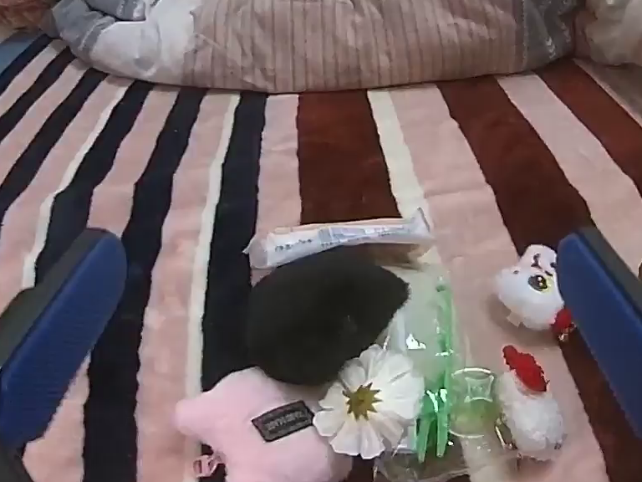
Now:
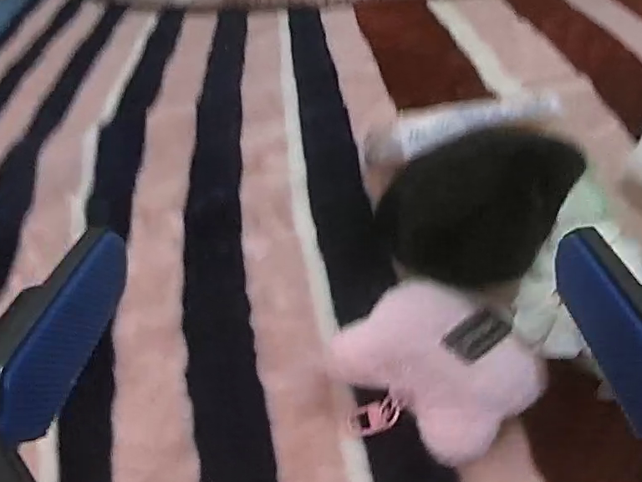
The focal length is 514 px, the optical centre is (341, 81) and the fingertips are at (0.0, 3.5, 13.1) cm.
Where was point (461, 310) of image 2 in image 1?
[276, 401]
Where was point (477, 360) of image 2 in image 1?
[274, 441]
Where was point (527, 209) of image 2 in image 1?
[339, 332]
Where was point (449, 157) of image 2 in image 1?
[293, 274]
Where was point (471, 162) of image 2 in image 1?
[301, 285]
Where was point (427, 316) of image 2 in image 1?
[249, 400]
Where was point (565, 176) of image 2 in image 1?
[381, 309]
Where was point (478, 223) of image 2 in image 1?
[293, 336]
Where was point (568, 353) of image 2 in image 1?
[351, 452]
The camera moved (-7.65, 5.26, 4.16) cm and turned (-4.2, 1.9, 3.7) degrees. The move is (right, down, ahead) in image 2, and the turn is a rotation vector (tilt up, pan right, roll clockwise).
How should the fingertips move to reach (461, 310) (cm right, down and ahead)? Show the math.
Match in image 1: (276, 401)
Lens distortion: too large to triangulate
Estimated depth ≈ 18.2 cm
Right of the camera ≈ 4.7 cm
Down from the camera ≈ 8.9 cm
From the fingertips = (right, down, depth) - fingertips = (4.7, 8.9, 18.2) - (0.0, 3.5, 13.1) = (4.7, 5.4, 5.1) cm
Would the fingertips close on that exact spot? no
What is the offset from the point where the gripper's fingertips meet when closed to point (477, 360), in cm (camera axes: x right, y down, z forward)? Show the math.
Match in image 1: (274, 441)
Lens distortion: too large to triangulate
Estimated depth ≈ 16.2 cm
Right of the camera ≈ 4.9 cm
Down from the camera ≈ 10.1 cm
From the fingertips = (right, down, depth) - fingertips = (4.9, 10.1, 16.2) - (0.0, 3.5, 13.1) = (4.9, 6.6, 3.1) cm
Would the fingertips close on that exact spot? no
